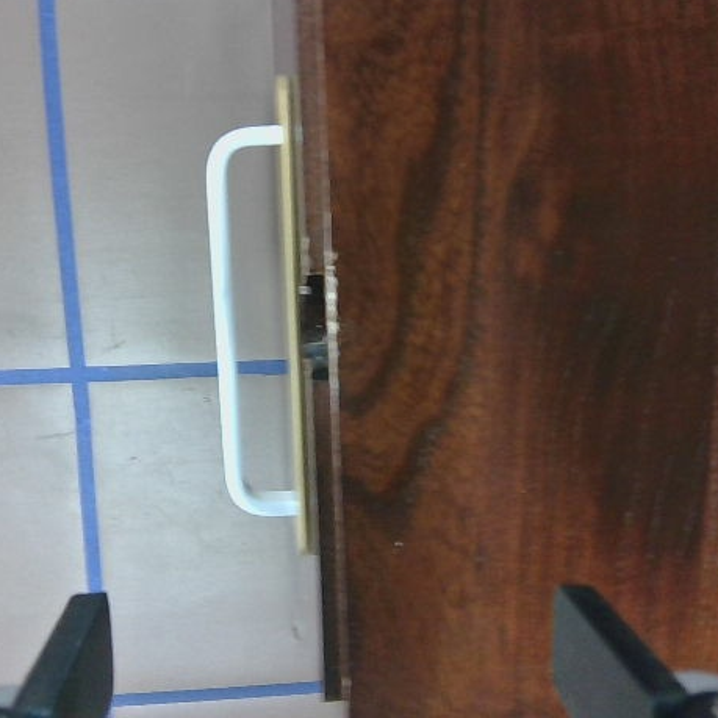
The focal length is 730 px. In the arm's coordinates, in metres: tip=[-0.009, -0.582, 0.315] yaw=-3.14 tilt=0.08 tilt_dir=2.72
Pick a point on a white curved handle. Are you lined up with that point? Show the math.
White curved handle: pixel (257, 502)
Going straight down, the gripper lands at: (254, 361)
Error right in the image ≈ -0.008 m
Error up in the image ≈ -0.035 m
Image right, in the arm's axes = (cos(yaw), sin(yaw)) = (cos(-3.14), sin(-3.14)) = (-1.000, -0.002)
Image up, in the arm's axes = (-sin(yaw), cos(yaw)) = (0.002, -1.000)
Move = error right × image right + error up × image up = -0.008 × (-1.000, -0.002) + (-0.035) × (0.002, -1.000) = (0.008, 0.035) m
Target = tip + move = (-0.009, -0.582) + (0.008, 0.035) = (-0.001, -0.547) m
Distance to move = √(0.008² + 0.035²) = 0.036 m
Lined up (within 0.02 m)? 0.036 ≥ 0.02, so no
